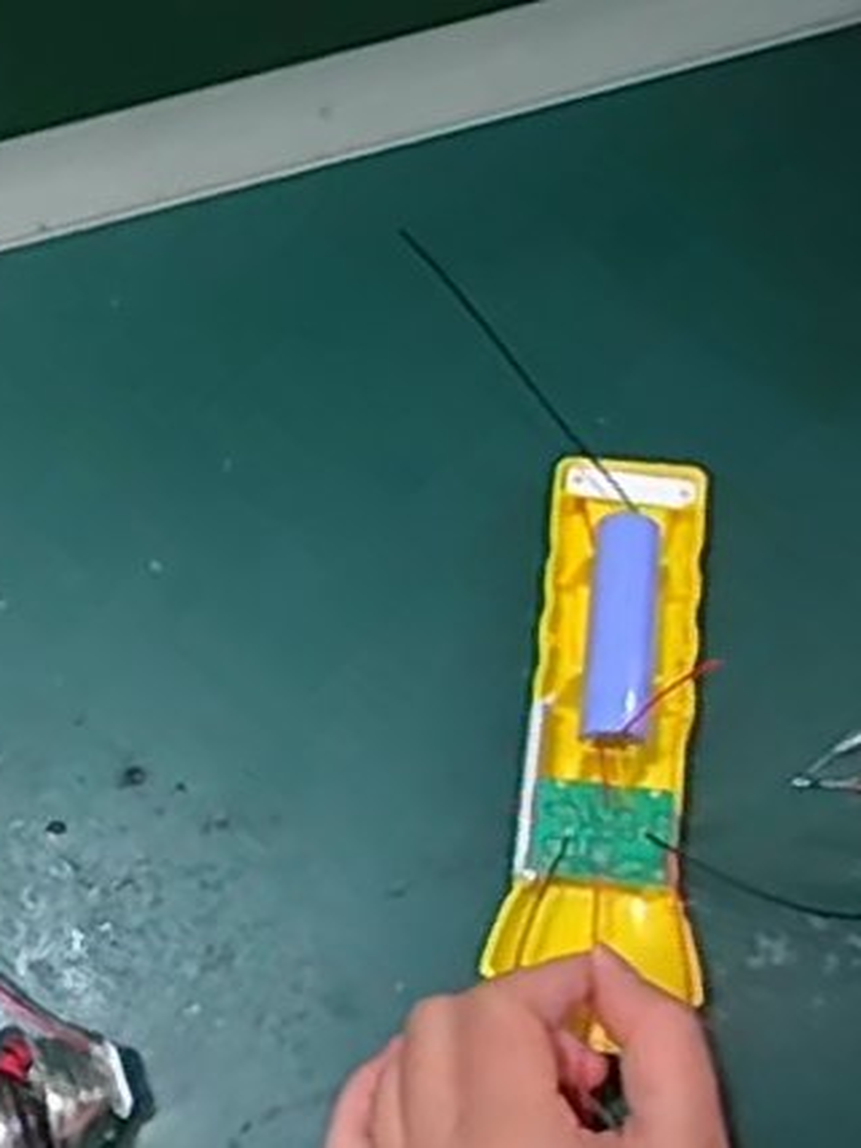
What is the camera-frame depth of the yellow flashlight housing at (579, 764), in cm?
40.6
